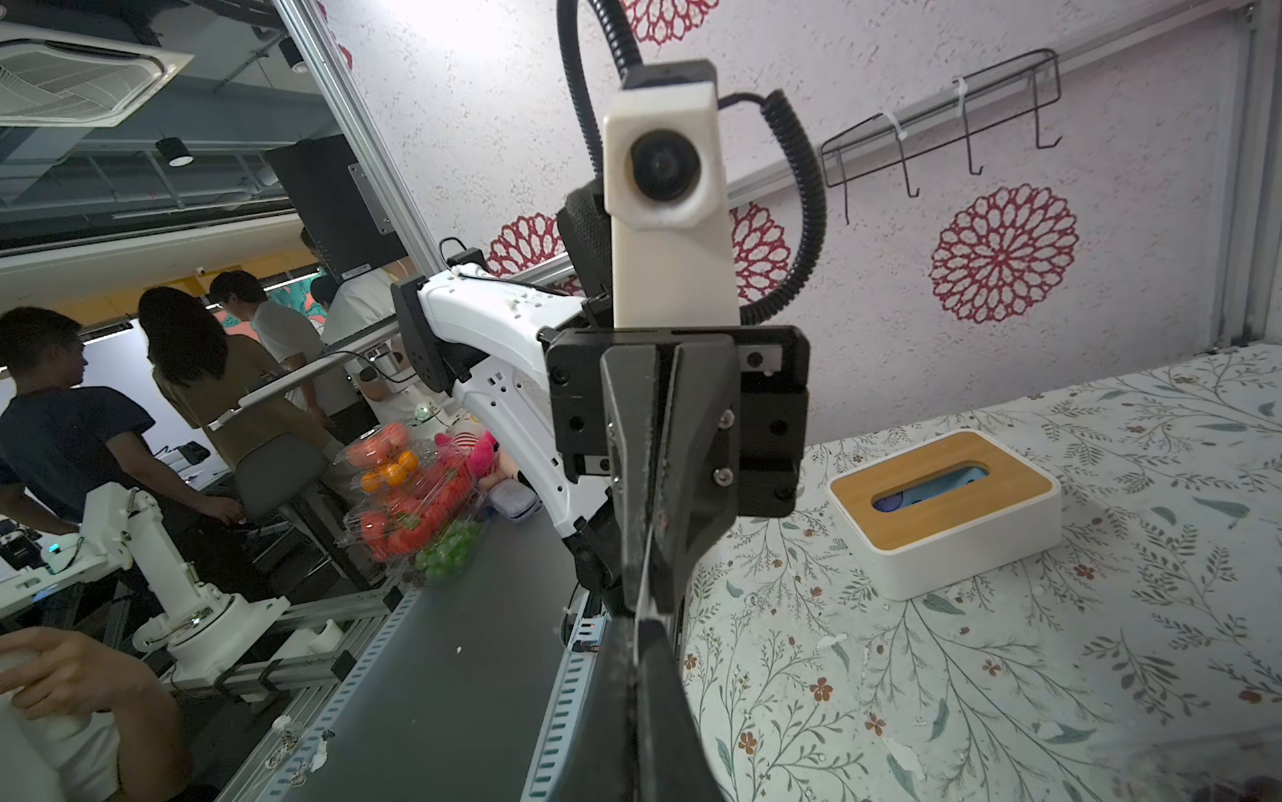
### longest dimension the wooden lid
My estimate is 170 millimetres.

